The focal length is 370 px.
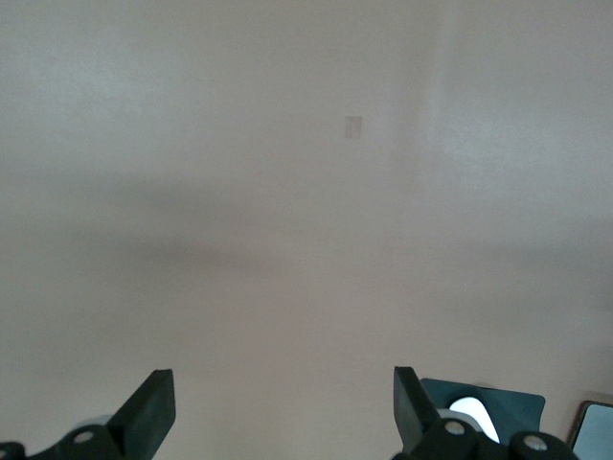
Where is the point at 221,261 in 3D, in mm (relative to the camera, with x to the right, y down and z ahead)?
(-129, 40, 545)

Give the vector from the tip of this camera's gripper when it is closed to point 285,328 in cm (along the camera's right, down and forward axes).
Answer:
(-2.5, 8.1, 40.0)

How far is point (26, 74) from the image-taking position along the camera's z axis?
497 millimetres

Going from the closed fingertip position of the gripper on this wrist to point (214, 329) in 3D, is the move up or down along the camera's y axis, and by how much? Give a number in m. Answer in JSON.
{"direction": "down", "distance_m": 0.083}

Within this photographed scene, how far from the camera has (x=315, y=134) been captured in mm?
508

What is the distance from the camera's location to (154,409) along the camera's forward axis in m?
0.131

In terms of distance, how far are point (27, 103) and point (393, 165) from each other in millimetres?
510

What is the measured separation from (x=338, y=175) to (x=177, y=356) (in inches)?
14.66

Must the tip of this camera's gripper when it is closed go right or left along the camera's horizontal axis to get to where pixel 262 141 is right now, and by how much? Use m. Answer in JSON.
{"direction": "left", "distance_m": 0.054}

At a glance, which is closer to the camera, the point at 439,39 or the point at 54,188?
the point at 439,39

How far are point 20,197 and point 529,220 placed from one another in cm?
73.1

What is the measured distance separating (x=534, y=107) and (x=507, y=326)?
0.315m

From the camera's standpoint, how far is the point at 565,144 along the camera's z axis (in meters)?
0.503

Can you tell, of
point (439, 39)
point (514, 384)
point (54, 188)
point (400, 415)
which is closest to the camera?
point (400, 415)

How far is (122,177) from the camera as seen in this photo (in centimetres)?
52.3

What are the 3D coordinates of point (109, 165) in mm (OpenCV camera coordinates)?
(-282, -97, 520)

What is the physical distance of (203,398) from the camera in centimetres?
59.1

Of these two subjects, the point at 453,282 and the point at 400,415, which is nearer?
the point at 400,415

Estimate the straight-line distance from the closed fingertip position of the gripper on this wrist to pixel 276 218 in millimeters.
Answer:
378

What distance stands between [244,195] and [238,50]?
191 mm

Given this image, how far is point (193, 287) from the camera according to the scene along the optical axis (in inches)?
21.81

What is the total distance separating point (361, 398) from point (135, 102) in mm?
550

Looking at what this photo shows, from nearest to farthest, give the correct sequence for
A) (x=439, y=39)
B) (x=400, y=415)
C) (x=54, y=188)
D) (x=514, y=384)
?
(x=400, y=415)
(x=439, y=39)
(x=54, y=188)
(x=514, y=384)

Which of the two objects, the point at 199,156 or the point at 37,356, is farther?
the point at 37,356

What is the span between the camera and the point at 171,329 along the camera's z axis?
0.568 m

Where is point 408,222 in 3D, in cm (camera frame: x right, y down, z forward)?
(14.1, -1.6, 52.9)

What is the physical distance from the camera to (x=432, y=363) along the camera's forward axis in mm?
571
